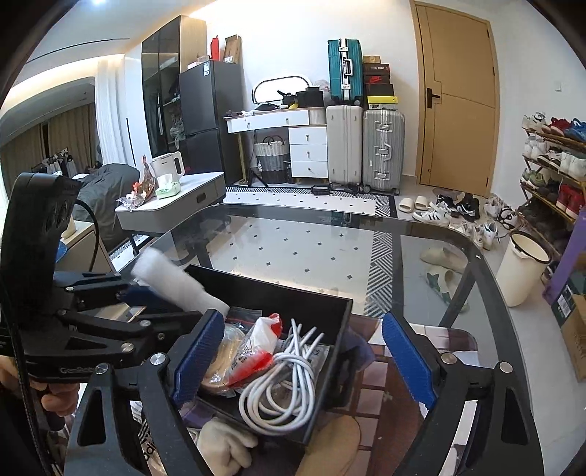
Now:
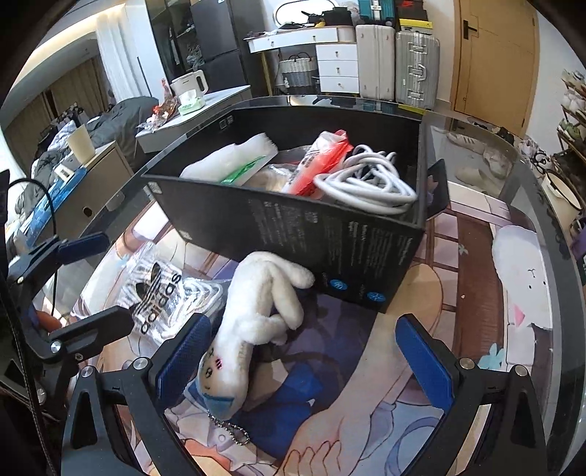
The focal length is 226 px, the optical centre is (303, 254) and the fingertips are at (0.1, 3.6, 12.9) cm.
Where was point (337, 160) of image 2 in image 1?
[263, 365]
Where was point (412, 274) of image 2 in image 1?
[335, 424]
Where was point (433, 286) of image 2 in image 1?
[353, 432]
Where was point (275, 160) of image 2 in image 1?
[228, 317]
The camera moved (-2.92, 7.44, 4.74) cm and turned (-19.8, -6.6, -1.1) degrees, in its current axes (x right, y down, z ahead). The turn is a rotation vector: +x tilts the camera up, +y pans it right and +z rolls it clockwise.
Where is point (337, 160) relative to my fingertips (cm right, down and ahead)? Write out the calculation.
In image 1: (263, 365)
Lens distortion: too large to triangulate
Estimated depth ≈ 11.2 cm
Right of the camera ≈ 1.8 cm
Down from the camera ≈ -5.0 cm
From the fingertips = (right, down, depth) − fingertips = (1.8, -5.0, 11.2) − (0.1, 3.6, 12.9) = (1.7, -8.6, -1.7) cm
If I closed now, would that point be between the fingertips? no
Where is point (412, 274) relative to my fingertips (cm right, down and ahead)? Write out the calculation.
In image 1: (335, 424)
Lens distortion: too large to triangulate
Estimated depth ≈ 14.0 cm
Right of the camera ≈ 7.4 cm
Down from the camera ≈ 1.4 cm
From the fingertips = (right, down, depth) − fingertips = (7.4, 1.4, 14.0) − (0.1, 3.6, 12.9) = (7.3, -2.2, 1.1) cm
If I closed now, would that point be between the fingertips? no
